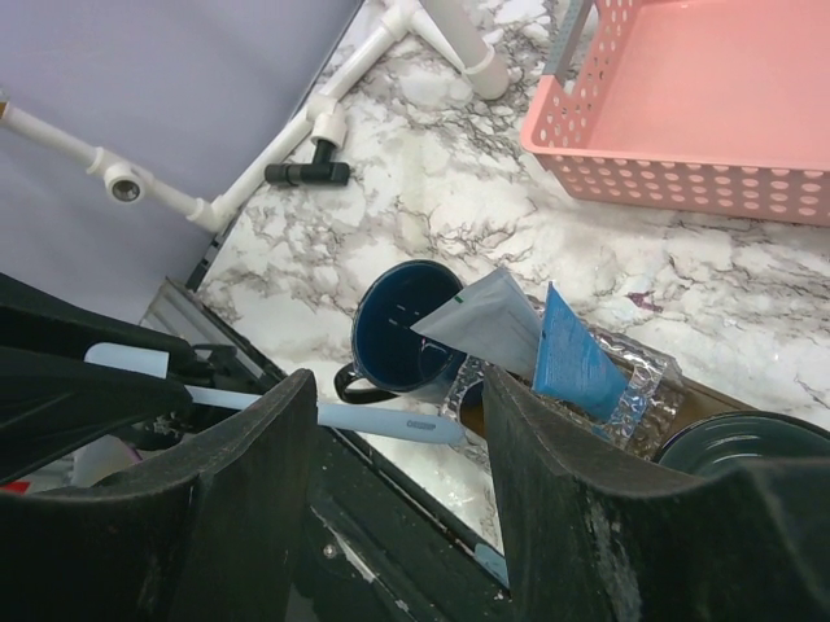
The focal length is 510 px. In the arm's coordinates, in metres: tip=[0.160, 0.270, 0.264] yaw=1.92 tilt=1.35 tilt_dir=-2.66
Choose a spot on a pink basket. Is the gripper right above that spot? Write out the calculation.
Pink basket: at (695, 106)
Where the gripper would land: (606, 474)
Offset right in the image ≈ 0.115 m
Offset up in the image ≈ 0.260 m
Image right, in the arm's axes = (cos(yaw), sin(yaw)) = (cos(1.92), sin(1.92)) = (-0.342, 0.940)
Image up, in the arm's axes = (-sin(yaw), cos(yaw)) = (-0.940, -0.342)
Move = offset right × image right + offset up × image up = 0.115 × (-0.342, 0.940) + 0.260 × (-0.940, -0.342) = (-0.284, 0.019) m
New position = tip + move = (0.160, 0.270) + (-0.284, 0.019) = (-0.124, 0.289) m
Distance to move = √((-0.284)² + 0.019²) = 0.285 m
Lined up (within 0.02 m)? 0.285 ≥ 0.02, so no
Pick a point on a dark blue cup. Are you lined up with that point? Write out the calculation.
Dark blue cup: at (405, 363)
Where the gripper would land: (606, 474)
Offset right in the image ≈ -0.119 m
Offset up in the image ≈ 0.085 m
Image right, in the arm's axes = (cos(yaw), sin(yaw)) = (cos(1.92), sin(1.92)) = (-0.342, 0.940)
Image up, in the arm's axes = (-sin(yaw), cos(yaw)) = (-0.940, -0.342)
Move = offset right × image right + offset up × image up = -0.119 × (-0.342, 0.940) + 0.085 × (-0.940, -0.342) = (-0.039, -0.141) m
New position = tip + move = (0.160, 0.270) + (-0.039, -0.141) = (0.121, 0.129) m
Distance to move = √((-0.039)² + (-0.141)²) = 0.146 m
Lined up (within 0.02 m)? 0.146 ≥ 0.02, so no
